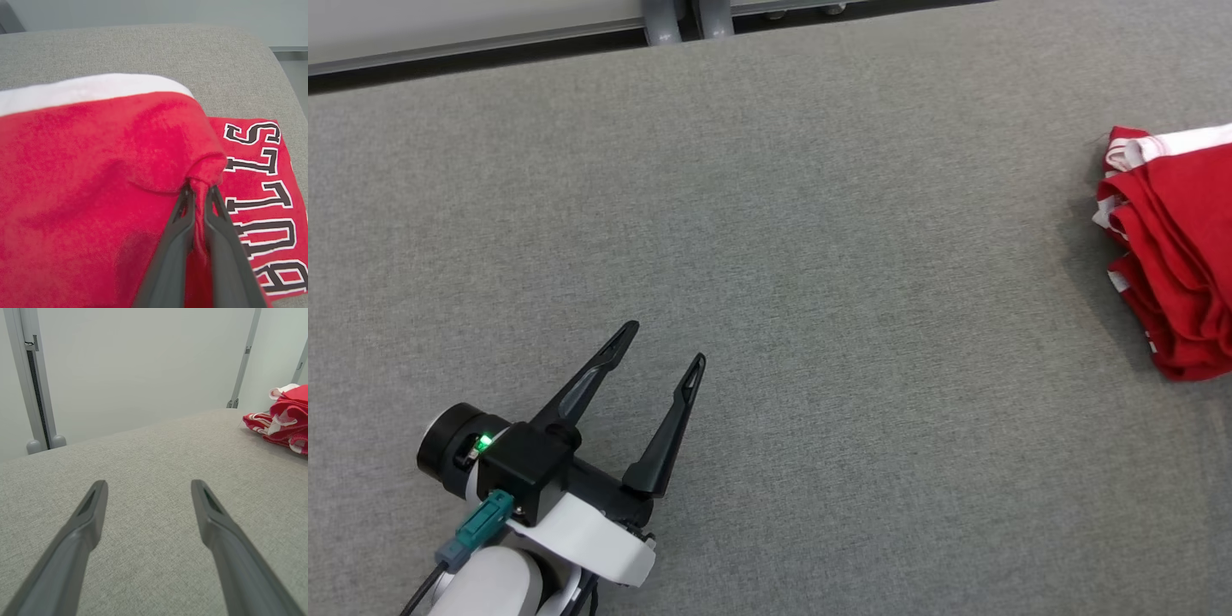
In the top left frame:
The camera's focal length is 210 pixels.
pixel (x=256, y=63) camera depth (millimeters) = 260
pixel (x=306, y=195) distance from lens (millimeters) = 170
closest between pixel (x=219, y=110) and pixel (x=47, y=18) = pixel (x=219, y=110)
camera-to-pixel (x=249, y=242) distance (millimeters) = 131
